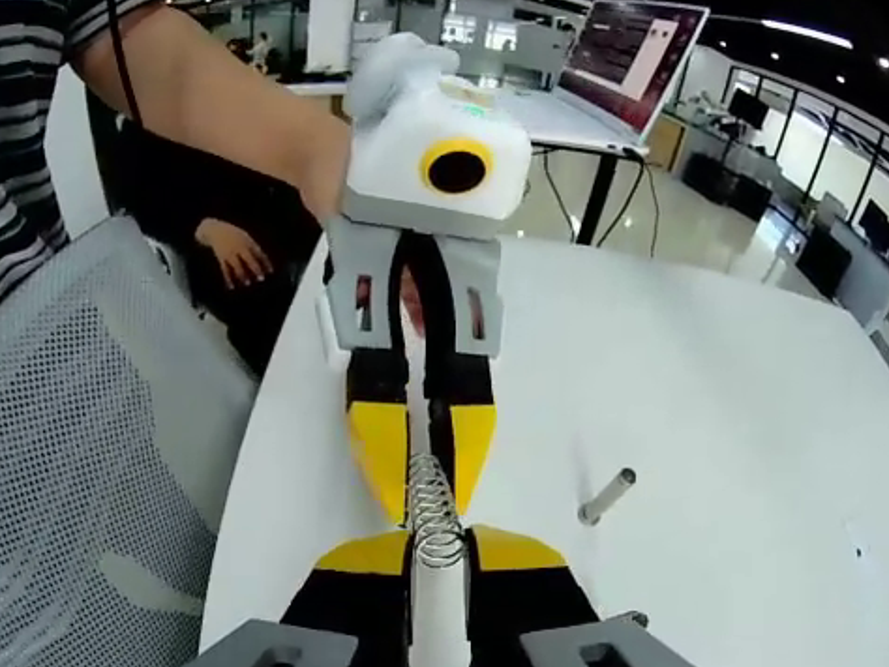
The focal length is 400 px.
Guess how far the metal pin is from the lens. In centimeters, please. Just the number. Answer: 23.0
How far from the camera would you say the spring is in centimeters? Just the number. Answer: 12.3
Tell me how wide the spring is. In centimeters, please. Just the number. Answer: 1.6
